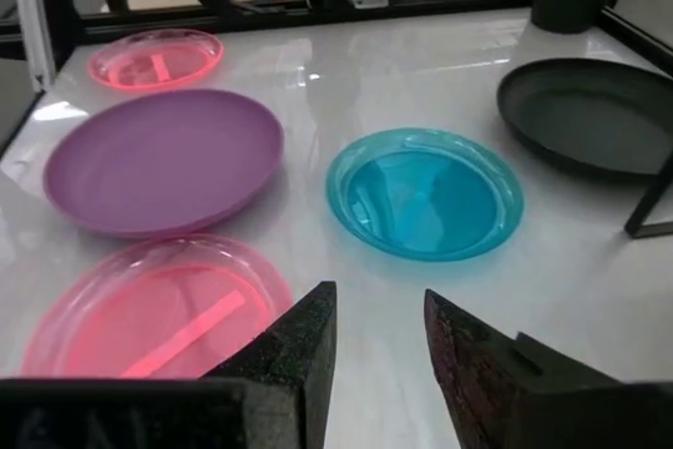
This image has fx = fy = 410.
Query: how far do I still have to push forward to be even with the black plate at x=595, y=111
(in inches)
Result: 12.8in
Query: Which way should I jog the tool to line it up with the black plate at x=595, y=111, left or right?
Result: right
